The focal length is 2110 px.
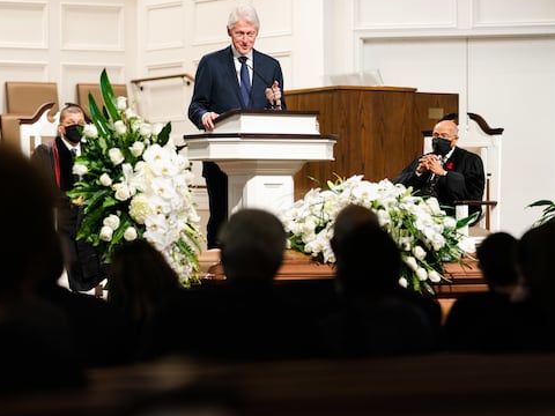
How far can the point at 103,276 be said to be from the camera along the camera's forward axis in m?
12.2

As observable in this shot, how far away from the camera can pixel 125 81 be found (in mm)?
21998

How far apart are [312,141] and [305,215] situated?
4.17ft

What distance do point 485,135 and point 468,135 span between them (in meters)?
0.12

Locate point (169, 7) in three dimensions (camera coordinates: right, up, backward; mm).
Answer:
(-1099, 2040, -21492)

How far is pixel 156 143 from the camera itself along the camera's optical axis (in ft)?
30.8

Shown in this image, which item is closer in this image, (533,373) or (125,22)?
(533,373)

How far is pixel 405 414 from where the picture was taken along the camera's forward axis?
2297mm

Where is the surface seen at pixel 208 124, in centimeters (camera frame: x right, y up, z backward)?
(-36, 44, -1111)

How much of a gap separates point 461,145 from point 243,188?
500 cm

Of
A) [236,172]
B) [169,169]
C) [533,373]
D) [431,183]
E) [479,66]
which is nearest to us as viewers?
[533,373]

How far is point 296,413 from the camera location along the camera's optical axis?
2270 millimetres

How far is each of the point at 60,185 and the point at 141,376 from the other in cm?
1095

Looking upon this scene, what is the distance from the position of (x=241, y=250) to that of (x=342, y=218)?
158cm

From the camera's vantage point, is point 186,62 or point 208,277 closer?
point 208,277

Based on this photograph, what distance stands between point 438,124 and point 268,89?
8.50 feet

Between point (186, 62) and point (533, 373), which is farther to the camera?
point (186, 62)

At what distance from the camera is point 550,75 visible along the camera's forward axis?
2018 cm

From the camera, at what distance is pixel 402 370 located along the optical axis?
9.57 ft

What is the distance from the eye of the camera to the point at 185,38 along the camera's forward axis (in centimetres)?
2116

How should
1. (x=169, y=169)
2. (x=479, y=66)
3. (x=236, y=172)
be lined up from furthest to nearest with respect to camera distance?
(x=479, y=66), (x=236, y=172), (x=169, y=169)

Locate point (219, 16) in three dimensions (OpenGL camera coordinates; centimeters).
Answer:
(-58, 189, -2082)

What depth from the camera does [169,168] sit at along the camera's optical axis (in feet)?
29.9
